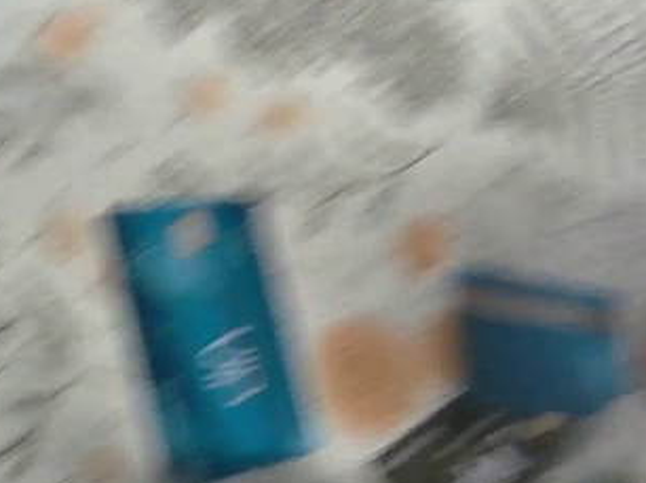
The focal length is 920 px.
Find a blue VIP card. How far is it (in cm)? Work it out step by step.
Location: (543, 342)
Edges: (541, 415), (546, 284)
Apparent size = sqrt((546 - 541)^2 + (415 - 284)^2) = 131 px
Actual size ≈ 5.1 cm
Distance = focal length * actual size / apparent size = 920 * 5.1 / 131 = 35.8 cm
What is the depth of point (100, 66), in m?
0.28
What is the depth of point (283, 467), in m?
0.28
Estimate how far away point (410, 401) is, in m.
0.31
